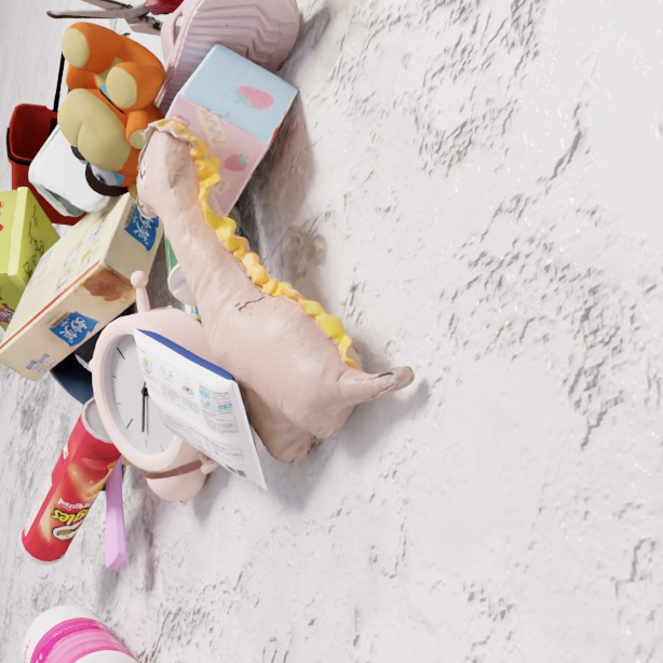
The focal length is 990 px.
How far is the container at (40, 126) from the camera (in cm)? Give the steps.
Opposite edges: (60, 57), (80, 217)
True size parallel to the image plane ≈ 20.1 cm
Size in the image = √((80 - 60)² + (217 - 57)²) = 161 px
Distance from the camera = focal length · true size / size in the image = 990 · 20.1 / 161 = 123.6 cm
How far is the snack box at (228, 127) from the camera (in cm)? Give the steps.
Opposite edges: (291, 84), (214, 211)
True size parallel to the image plane ≈ 11.7 cm
Size in the image = √((291 - 214)² + (211 - 84)²) = 149 px
Distance from the camera = focal length · true size / size in the image = 990 · 11.7 / 149 = 77.7 cm
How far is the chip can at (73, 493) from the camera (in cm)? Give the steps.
Opposite edges: (92, 400), (38, 560)
True size parallel to the image plane ≈ 16.0 cm
Size in the image = √((92 - 38)² + (560 - 400)²) = 169 px
Distance from the camera = focal length · true size / size in the image = 990 · 16.0 / 169 = 93.7 cm
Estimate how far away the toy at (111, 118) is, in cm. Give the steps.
Opposite edges: (114, 31), (105, 193)
True size parallel to the image plane ≈ 14.1 cm
Size in the image = √((114 - 105)² + (193 - 31)²) = 162 px
Distance from the camera = focal length · true size / size in the image = 990 · 14.1 / 162 = 86.2 cm
